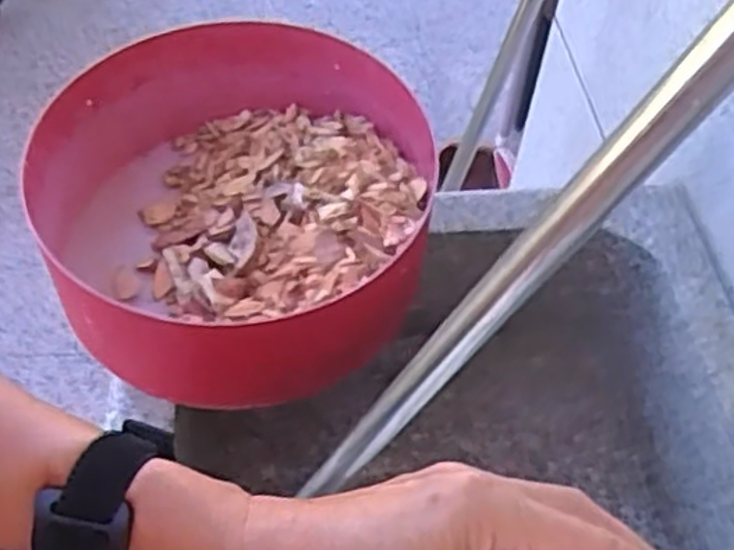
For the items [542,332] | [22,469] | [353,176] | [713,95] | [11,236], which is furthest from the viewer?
[11,236]

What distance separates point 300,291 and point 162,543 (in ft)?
1.390

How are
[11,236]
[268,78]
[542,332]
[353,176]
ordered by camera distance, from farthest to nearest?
[11,236], [542,332], [268,78], [353,176]

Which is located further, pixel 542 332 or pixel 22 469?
pixel 542 332

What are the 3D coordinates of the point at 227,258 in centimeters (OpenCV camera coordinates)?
(-12.5, -1.5, 74.4)

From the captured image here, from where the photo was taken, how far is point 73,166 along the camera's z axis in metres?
0.759

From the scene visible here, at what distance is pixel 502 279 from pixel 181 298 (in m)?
0.393

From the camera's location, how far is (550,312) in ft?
3.057

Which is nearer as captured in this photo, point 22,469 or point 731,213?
point 22,469

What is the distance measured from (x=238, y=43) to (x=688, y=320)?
1.539 ft

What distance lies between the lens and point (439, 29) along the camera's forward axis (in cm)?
215.7

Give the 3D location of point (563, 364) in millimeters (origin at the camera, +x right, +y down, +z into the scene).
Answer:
(203, 92, 954)

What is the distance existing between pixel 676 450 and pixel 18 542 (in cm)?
63.8

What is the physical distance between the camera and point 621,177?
0.355m

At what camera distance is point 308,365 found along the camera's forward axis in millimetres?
667

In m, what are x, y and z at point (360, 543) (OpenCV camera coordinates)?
(-0.004, 0.087, 0.285)

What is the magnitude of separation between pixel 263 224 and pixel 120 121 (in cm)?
19.0

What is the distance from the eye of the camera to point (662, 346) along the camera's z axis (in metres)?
0.823

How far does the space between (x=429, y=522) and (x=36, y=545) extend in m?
0.137

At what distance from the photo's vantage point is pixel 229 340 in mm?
604

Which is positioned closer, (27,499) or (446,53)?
(27,499)

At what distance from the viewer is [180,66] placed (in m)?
0.800

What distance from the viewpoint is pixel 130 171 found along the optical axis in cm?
82.6
